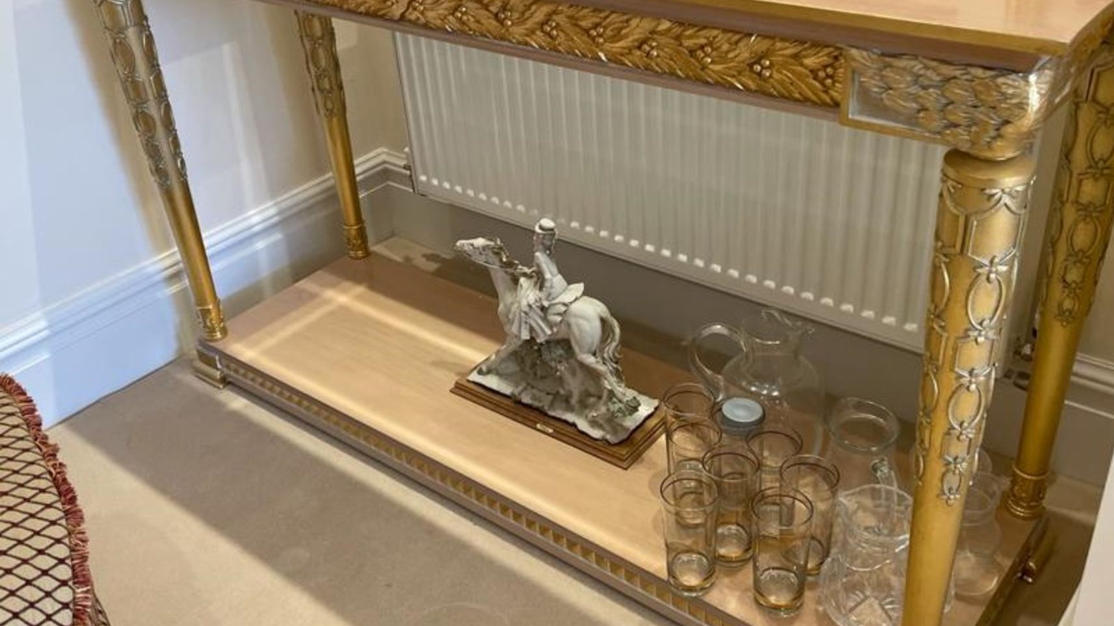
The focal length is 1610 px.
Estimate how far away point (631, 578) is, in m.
1.724
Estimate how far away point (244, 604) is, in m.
1.781
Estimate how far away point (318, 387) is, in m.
2.020
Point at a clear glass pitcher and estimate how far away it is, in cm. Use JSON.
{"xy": [868, 562], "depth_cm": 162.9}
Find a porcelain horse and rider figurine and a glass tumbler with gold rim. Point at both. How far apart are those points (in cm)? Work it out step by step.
Porcelain horse and rider figurine: pixel (556, 343), depth ≈ 187.8 cm
Glass tumbler with gold rim: pixel (780, 549), depth ≈ 164.8 cm
Offset across the image ≈ 31.4 cm
Depth offset = 187.8 − 164.8 = 23.0 cm
Straight-line distance = √(offset across the image² + depth offset²) = √(31.4² + 23.0²) = 38.9 cm
